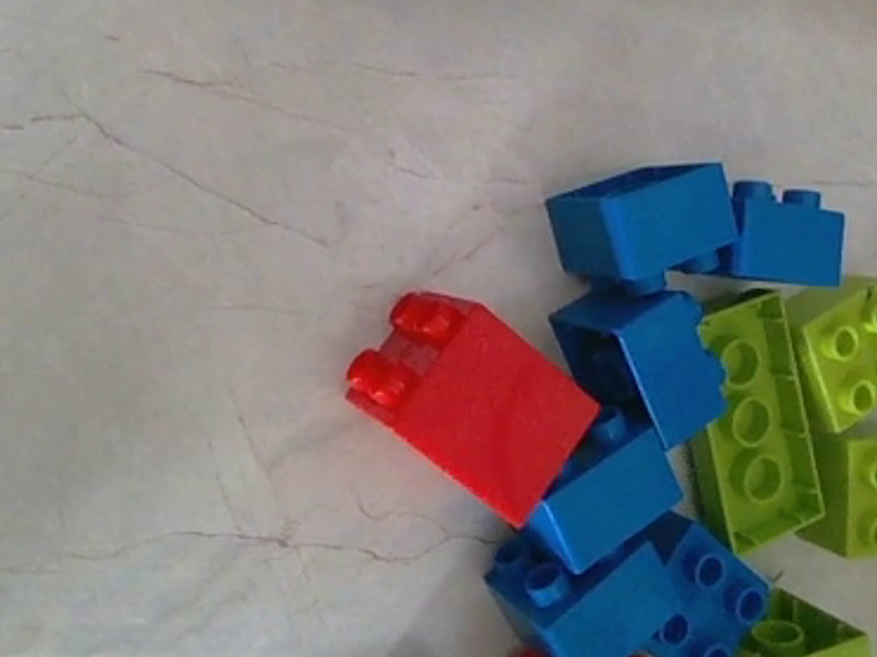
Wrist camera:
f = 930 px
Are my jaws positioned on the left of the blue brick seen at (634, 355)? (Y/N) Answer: Y
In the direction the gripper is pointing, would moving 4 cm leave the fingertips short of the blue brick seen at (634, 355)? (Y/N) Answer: Y
